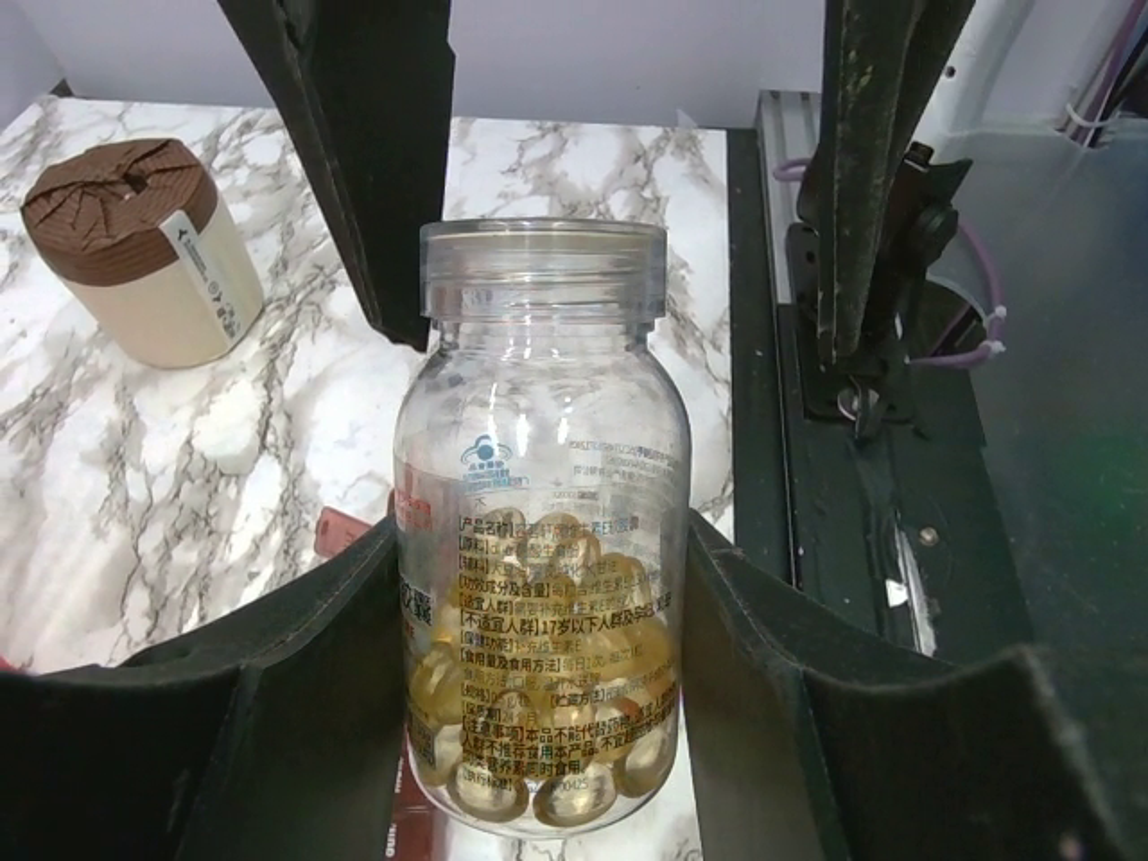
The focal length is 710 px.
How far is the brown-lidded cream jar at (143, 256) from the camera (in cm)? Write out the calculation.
Real span ≈ 10.5 cm
Opposite edges: (75, 294), (226, 212)
Apparent span = √((226 − 75)² + (294 − 212)²) = 172 px
Depth = focal length × real span / apparent span = 710 × 10.5 / 172 = 43.3 cm
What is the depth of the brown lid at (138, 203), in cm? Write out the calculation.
Real span ≈ 10.5 cm
Opposite edges: (38, 247), (206, 174)
Apparent span = √((206 − 38)² + (247 − 174)²) = 183 px
Depth = focal length × real span / apparent span = 710 × 10.5 / 183 = 40.7 cm
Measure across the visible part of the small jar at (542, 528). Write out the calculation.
Real span ≈ 4.6 cm
Opposite edges: (399, 528), (686, 528)
Apparent span = 686 − 399 = 287 px
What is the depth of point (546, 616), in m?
0.10
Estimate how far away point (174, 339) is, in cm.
47.3
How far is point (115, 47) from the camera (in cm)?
72.0
